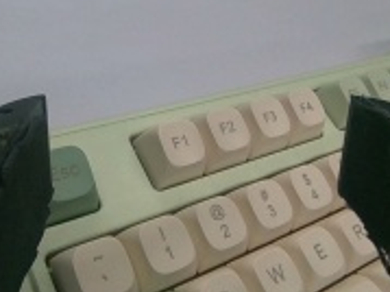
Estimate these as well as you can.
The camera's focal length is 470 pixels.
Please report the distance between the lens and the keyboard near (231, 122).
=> 15.3 centimeters
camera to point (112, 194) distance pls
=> 13.3 centimeters
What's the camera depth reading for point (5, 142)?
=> 7.6 centimeters
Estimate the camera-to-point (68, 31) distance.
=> 20.7 centimeters
